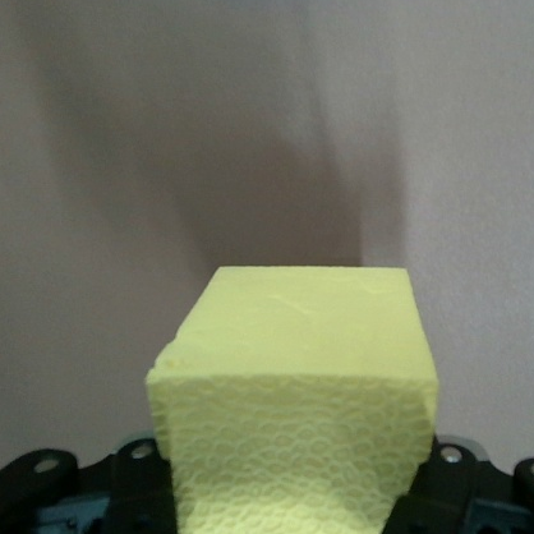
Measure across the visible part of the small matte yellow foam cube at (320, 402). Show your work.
Physical size ≈ 5.8 cm
Edges: (151, 402), (434, 402)
Size in the image = 434 - 151 = 283 px
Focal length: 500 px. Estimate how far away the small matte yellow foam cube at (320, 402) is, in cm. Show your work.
Depth = focal length × physical size / size in the image = 500 × 5.8 / 283 = 10.2 cm
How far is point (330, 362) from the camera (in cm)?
10.4
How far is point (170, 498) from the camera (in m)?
0.090
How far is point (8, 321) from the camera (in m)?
0.248
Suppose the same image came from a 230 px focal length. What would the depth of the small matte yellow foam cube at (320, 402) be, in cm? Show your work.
Depth = focal length × physical size / size in the image = 230 × 5.8 / 283 = 4.7 cm
